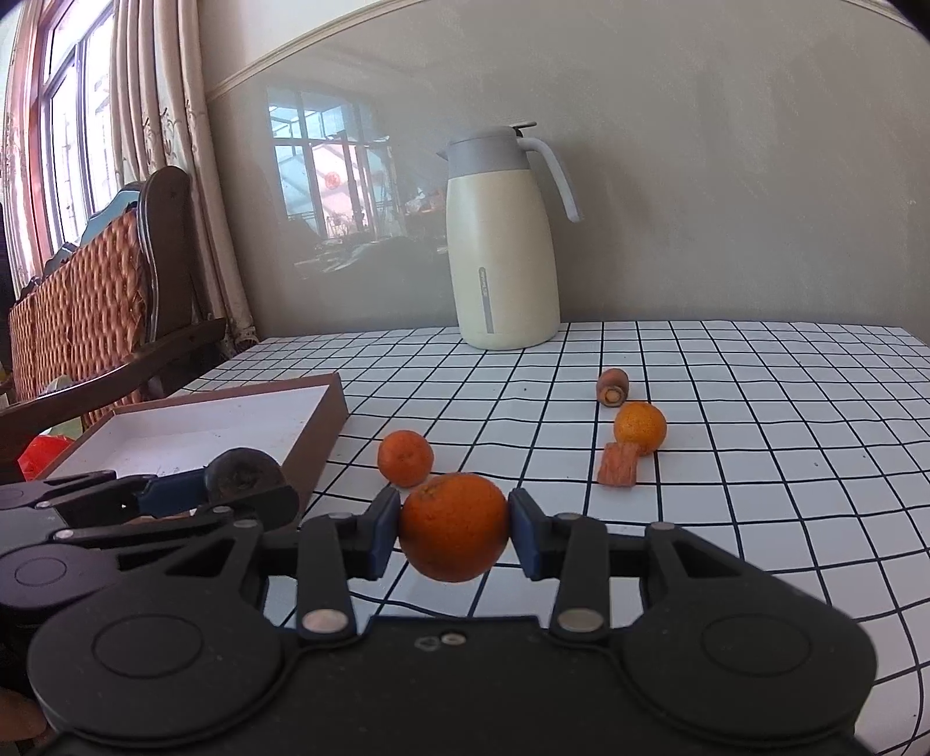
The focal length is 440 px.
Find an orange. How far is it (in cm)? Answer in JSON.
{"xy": [453, 534], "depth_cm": 11.7}
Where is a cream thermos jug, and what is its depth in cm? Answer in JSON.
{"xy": [501, 261], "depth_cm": 48.1}
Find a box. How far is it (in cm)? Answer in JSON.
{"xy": [266, 407], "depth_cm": 42.0}
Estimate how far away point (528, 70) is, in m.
0.48
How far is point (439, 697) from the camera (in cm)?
4.3
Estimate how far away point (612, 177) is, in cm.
51.2
